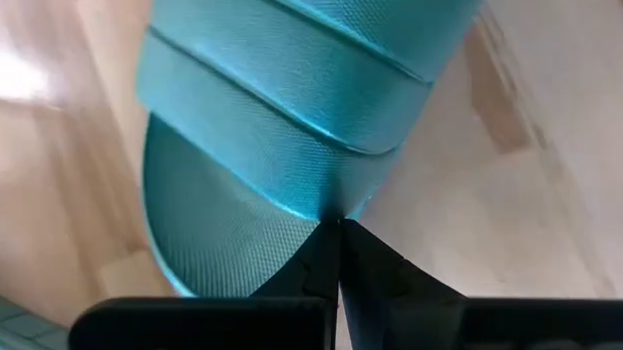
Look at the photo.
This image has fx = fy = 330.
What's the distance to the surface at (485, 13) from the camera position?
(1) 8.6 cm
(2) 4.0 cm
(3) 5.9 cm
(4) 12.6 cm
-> 4
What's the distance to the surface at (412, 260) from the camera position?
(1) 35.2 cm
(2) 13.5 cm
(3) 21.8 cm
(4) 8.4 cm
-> 2
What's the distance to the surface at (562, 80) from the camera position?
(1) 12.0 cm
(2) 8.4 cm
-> 1
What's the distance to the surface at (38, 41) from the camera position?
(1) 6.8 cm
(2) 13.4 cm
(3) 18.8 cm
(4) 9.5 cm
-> 3
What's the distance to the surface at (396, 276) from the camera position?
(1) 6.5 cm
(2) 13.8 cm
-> 1
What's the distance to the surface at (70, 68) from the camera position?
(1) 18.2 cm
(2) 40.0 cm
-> 1
